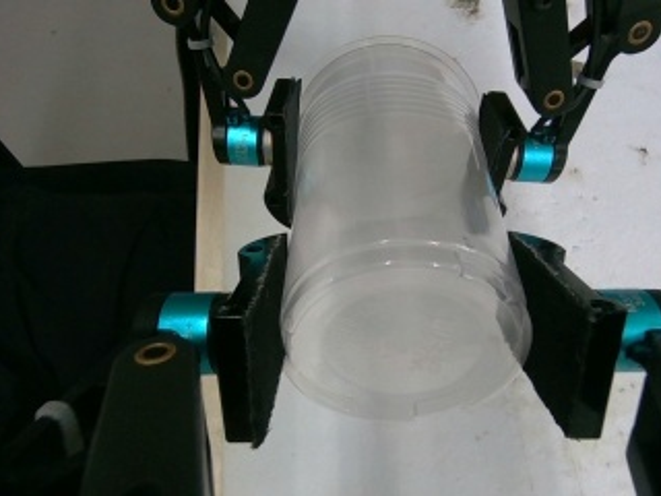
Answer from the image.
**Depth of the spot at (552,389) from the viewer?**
8.6 centimetres

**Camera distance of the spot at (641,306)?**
7.8 centimetres

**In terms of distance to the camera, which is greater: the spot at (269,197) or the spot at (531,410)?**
the spot at (531,410)

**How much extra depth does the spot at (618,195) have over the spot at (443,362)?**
17.5 centimetres

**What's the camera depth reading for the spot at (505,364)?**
8.7 centimetres

